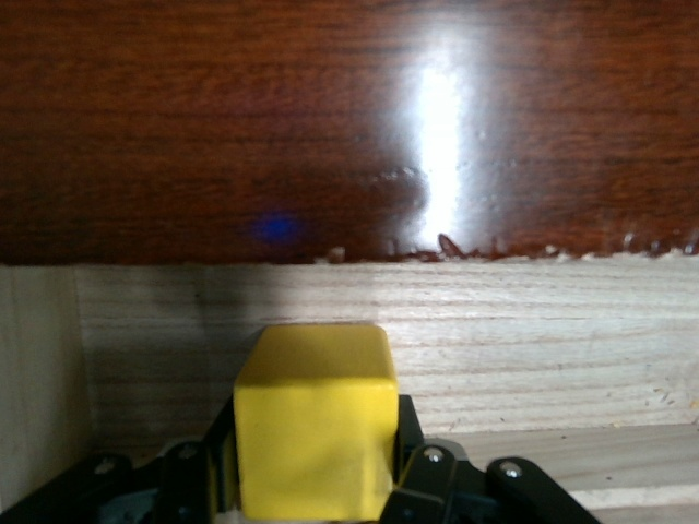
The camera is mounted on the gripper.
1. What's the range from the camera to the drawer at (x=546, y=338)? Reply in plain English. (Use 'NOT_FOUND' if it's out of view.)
Looking through the camera, the drawer at (x=546, y=338) is about 18.4 centimeters away.
